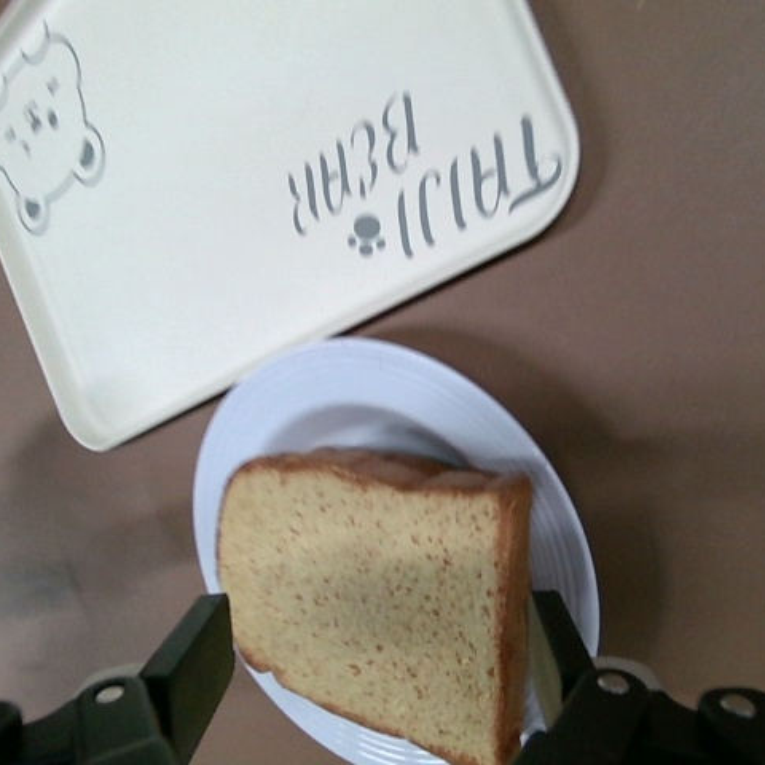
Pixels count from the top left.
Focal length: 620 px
Input: Straight-line distance, gripper fingertips to the plate seen at <345, 391> (inches)? Return JSON.
Output: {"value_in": 5.3}
Input: Please report the left/right offset of the bread from the gripper. (in inches) Return JSON. Use signs: + is right.
Output: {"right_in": -0.2}
Input: What's the along-axis gap between the gripper tips and the bread (inches)? Return JSON.
Output: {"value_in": 2.9}
